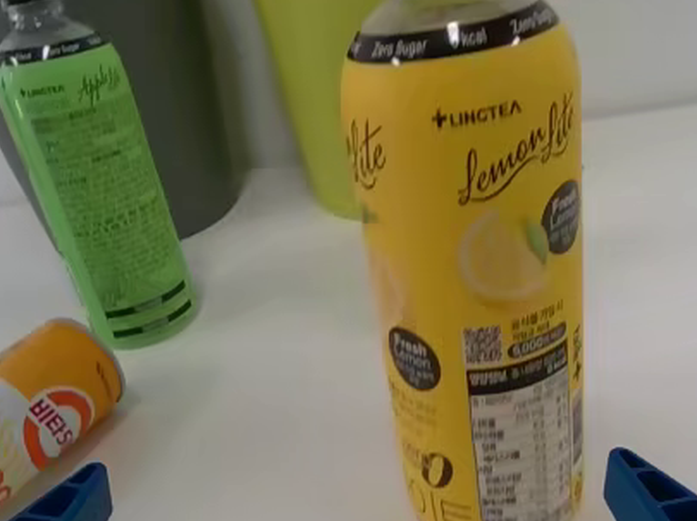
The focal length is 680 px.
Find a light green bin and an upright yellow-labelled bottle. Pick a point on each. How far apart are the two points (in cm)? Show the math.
Light green bin: pixel (319, 38), depth ≈ 43.3 cm
Upright yellow-labelled bottle: pixel (463, 227), depth ≈ 16.7 cm
Gap across the image ≈ 15.1 cm
Depth gap = 43.3 − 16.7 = 26.6 cm
Distance = √(gap across the image² + depth gap²) = √(15.1² + 26.6²) = 30.6 cm
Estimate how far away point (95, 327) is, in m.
0.39
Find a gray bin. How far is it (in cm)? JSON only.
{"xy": [176, 73], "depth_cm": 47.6}
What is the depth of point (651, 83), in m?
0.60
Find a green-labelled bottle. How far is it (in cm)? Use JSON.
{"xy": [93, 179], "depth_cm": 33.8}
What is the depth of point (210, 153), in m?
0.52
